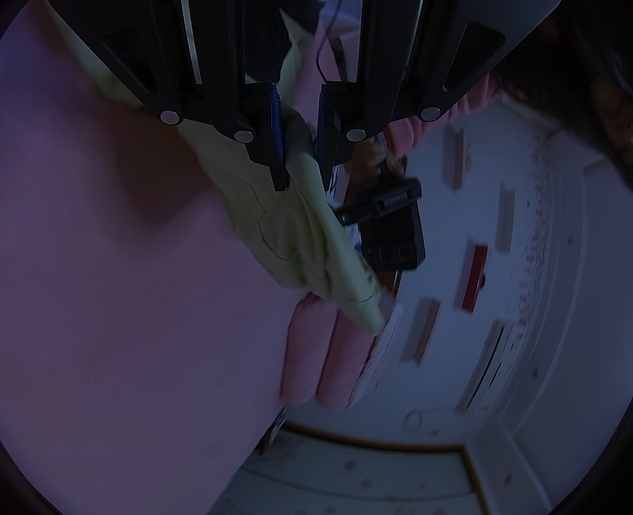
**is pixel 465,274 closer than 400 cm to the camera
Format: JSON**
{"estimate": true}

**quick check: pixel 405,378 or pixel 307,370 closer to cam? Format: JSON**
{"estimate": "pixel 307,370"}

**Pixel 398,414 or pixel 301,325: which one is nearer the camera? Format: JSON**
{"estimate": "pixel 301,325"}

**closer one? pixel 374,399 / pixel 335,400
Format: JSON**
{"estimate": "pixel 335,400"}

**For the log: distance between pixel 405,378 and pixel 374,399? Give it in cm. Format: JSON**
{"estimate_cm": 35}

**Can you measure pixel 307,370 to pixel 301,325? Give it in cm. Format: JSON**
{"estimate_cm": 27}

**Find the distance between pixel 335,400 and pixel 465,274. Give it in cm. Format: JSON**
{"estimate_cm": 141}

